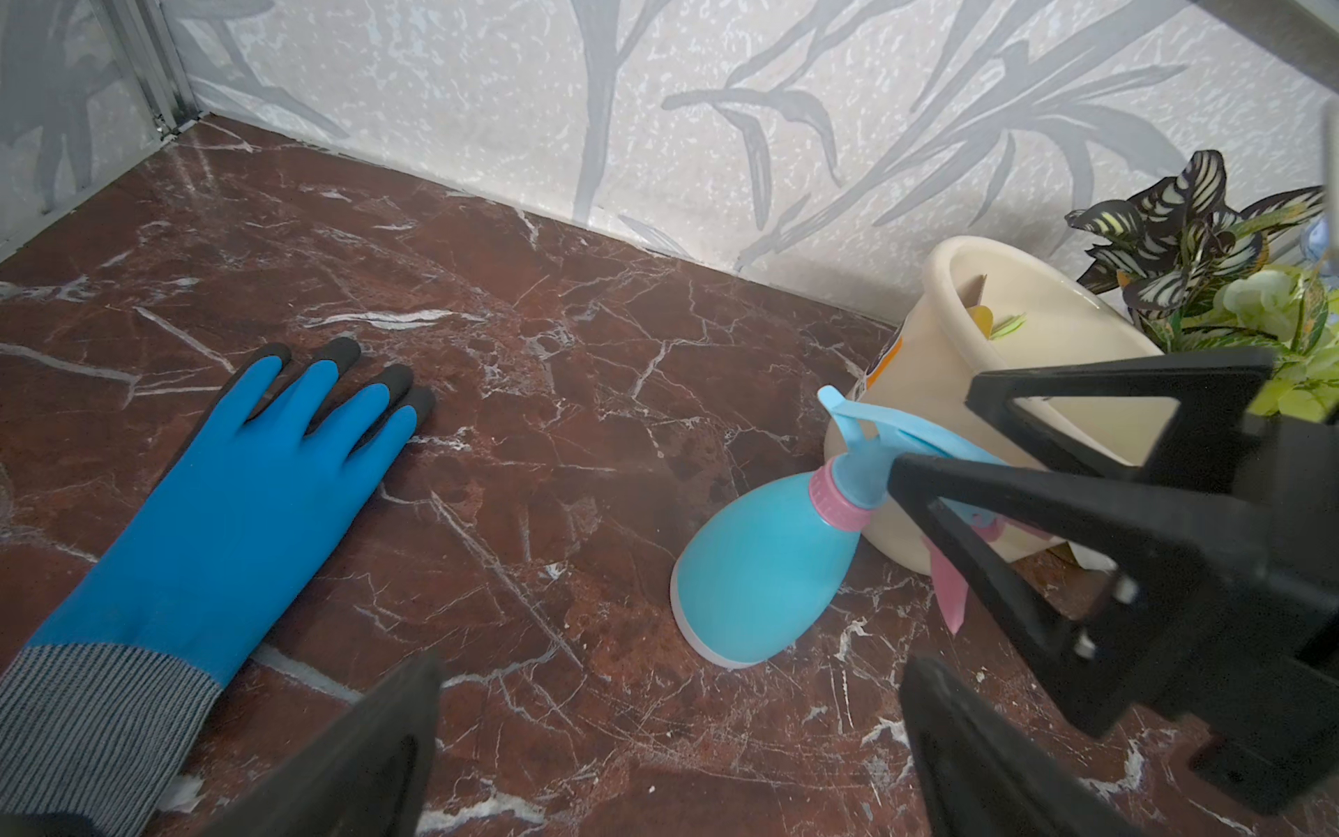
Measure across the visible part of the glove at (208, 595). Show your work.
Physical span ≈ 8.3 cm
Edges: (120, 535), (265, 634)
Span in pixels = √((265 − 120)² + (634 − 535)²) = 176 px
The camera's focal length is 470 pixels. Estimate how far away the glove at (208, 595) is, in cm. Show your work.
Distance from the camera = focal length × physical span / span in pixels = 470 × 8.3 / 176 = 22.2 cm
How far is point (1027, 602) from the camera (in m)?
0.137
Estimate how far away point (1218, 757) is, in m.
0.110
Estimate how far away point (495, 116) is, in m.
0.471
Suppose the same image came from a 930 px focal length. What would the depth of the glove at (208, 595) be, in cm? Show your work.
Distance from the camera = focal length × physical span / span in pixels = 930 × 8.3 / 176 = 43.9 cm
